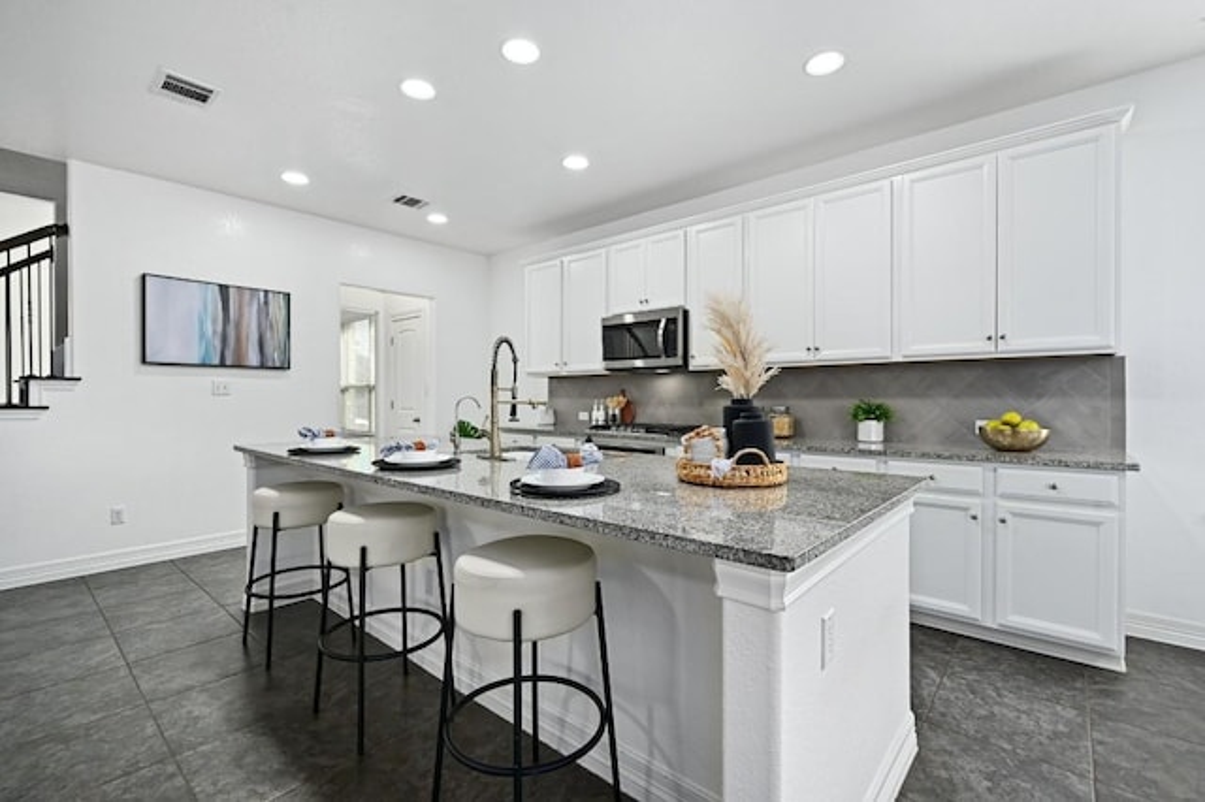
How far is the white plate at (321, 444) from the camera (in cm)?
265.4
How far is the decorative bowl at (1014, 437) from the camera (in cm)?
267.8
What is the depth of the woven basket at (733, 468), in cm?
165.3
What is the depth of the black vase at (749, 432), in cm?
170.7
